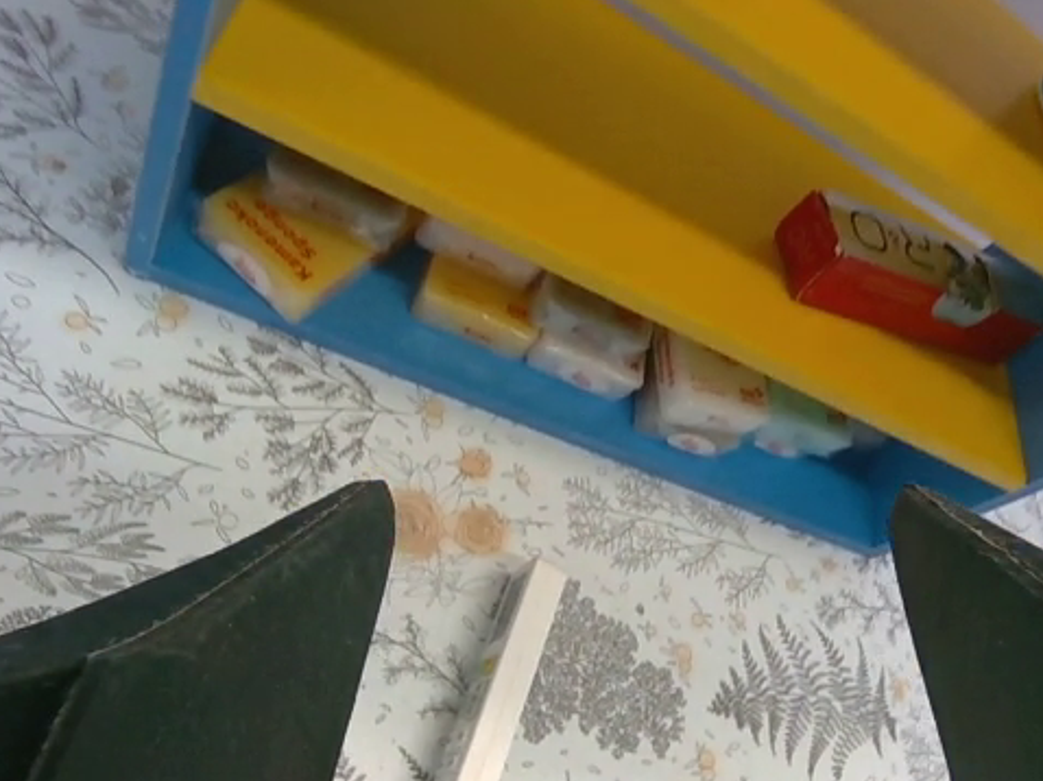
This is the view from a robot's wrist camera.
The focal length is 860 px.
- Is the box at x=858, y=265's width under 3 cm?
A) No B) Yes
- A
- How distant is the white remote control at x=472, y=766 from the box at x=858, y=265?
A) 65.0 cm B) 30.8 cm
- B
